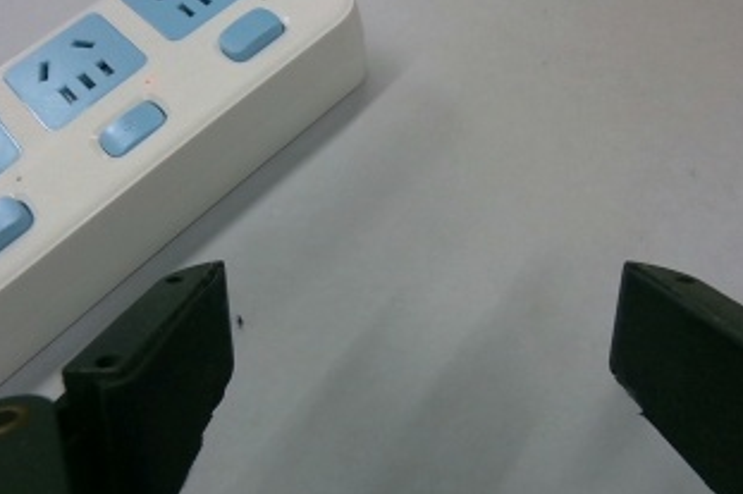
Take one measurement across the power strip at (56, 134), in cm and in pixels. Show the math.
Physical span ≈ 7.3 cm
Edges: (1, 68), (154, 251)
Span in the image = sqrt((154 - 1)^2 + (251 - 68)^2) = 239 px
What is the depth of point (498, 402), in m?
0.13
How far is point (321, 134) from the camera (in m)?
0.17
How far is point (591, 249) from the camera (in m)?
0.14
